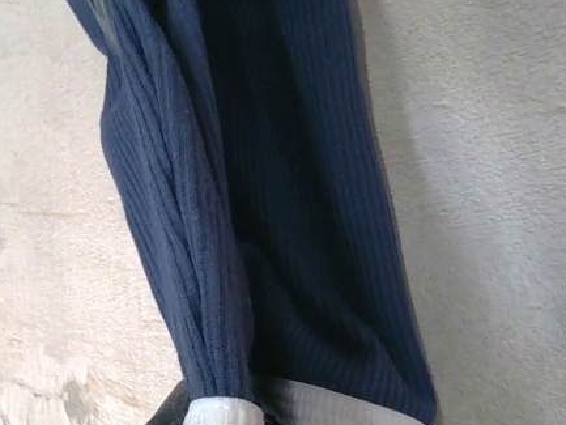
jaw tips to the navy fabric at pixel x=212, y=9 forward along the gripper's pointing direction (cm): 8
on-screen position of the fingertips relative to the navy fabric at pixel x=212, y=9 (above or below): below
